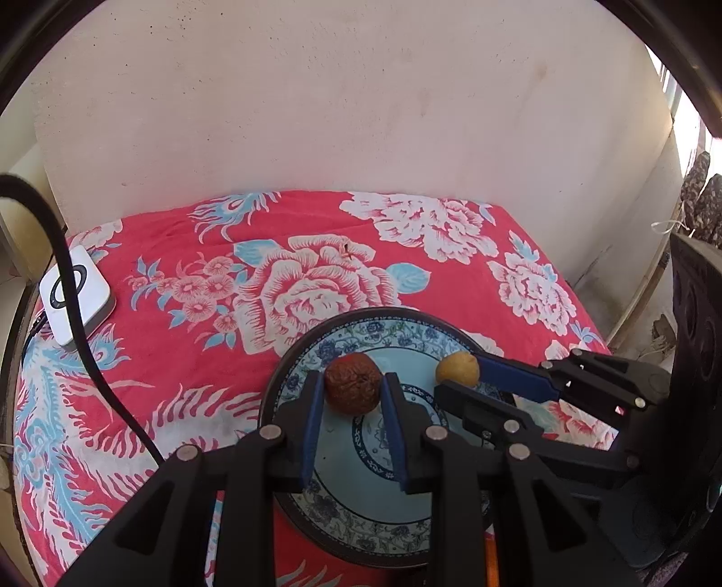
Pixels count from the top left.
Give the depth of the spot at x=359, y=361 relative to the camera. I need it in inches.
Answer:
About 4.9 inches.
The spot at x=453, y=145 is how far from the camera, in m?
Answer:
About 0.252 meters.
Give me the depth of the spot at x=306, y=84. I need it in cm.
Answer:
About 16.7 centimeters.
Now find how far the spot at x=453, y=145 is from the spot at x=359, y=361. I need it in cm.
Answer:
About 26.7 centimeters.
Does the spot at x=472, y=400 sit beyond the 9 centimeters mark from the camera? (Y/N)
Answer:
Y.
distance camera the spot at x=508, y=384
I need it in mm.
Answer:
About 132 millimeters.
